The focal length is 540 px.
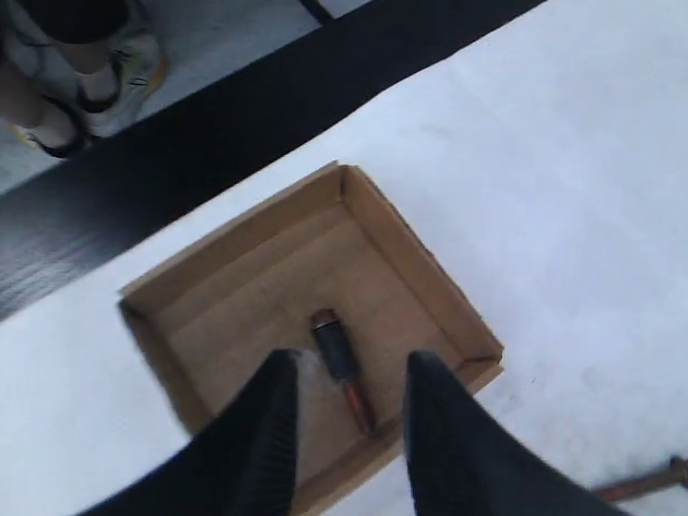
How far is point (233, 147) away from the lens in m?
0.404

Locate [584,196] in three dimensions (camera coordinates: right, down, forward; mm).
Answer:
(184, -47, 414)

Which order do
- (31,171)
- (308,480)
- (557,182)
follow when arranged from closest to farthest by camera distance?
(308,480) → (557,182) → (31,171)

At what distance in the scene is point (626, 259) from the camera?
39.8 cm

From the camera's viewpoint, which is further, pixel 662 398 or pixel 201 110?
pixel 201 110

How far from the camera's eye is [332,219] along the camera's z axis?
0.386 m

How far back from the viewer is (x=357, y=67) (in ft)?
1.444

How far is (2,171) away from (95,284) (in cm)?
101.7

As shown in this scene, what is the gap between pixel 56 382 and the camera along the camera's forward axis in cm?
34.2

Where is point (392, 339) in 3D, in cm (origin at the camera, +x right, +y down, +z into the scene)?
(3.2, 5.5, 36.3)

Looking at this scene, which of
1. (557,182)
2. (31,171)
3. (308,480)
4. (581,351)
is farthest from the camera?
(31,171)

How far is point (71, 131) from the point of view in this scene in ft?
3.794

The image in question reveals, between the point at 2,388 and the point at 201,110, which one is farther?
the point at 201,110

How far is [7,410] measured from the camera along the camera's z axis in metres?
0.336

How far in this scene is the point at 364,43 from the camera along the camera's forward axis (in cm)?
45.0

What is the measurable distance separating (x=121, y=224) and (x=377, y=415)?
218mm

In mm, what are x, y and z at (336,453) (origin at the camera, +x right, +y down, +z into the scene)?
(-4, 120, 338)

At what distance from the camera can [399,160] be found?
1.353ft

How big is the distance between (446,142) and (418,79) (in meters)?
0.063

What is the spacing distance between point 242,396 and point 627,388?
34.5 cm

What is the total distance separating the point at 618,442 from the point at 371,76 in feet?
1.045

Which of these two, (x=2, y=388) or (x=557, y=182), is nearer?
(x=2, y=388)

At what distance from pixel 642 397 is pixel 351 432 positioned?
0.636 ft
